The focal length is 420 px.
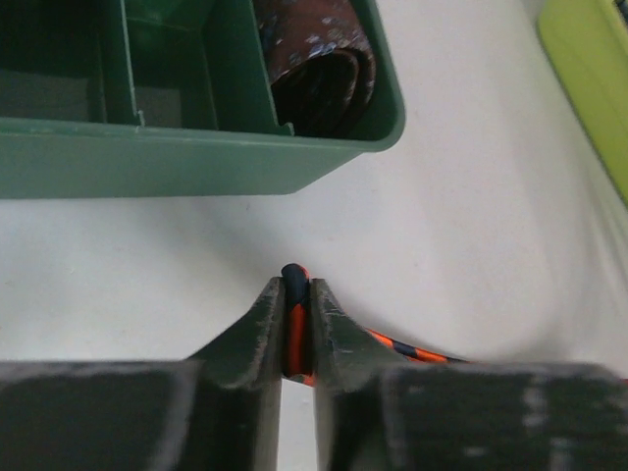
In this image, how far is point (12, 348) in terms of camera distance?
6.66 inches

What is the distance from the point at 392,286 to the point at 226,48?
177mm

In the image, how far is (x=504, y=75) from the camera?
0.441 metres

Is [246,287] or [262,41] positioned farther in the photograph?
[246,287]

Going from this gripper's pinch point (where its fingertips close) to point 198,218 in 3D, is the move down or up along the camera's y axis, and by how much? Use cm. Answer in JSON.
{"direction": "up", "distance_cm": 2.7}

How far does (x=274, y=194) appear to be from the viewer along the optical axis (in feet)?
0.834

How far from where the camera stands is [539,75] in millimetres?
481

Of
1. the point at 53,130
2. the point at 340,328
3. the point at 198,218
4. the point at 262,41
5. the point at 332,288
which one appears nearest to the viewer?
the point at 340,328

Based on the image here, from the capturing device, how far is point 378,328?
26.7cm

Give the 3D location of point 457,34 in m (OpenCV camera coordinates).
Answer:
(0.141, -0.197, 0.415)

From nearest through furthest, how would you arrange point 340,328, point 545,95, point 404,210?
point 340,328, point 404,210, point 545,95

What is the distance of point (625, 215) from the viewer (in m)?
0.491

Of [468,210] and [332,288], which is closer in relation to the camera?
[332,288]

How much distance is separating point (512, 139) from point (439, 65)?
10.5 centimetres

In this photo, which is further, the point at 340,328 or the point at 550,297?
the point at 550,297

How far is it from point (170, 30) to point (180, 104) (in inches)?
1.91

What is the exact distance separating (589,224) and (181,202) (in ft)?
1.374

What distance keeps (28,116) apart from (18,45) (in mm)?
38

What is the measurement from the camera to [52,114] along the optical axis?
202 mm

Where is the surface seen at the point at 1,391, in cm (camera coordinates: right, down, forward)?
(-2.5, 1.2, 3.2)

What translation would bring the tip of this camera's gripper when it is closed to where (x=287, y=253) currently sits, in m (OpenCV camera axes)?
(-0.010, -0.007, 0.099)

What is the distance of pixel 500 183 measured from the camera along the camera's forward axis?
38.1cm

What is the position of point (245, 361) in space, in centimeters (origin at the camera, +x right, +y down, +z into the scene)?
(-1.2, 2.3, 7.6)

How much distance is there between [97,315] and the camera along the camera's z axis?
0.189m

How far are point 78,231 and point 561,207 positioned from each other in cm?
42.5

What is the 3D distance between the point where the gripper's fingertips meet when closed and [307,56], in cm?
10.0

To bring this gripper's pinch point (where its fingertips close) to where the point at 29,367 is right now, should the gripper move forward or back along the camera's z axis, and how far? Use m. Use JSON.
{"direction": "back", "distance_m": 0.115}
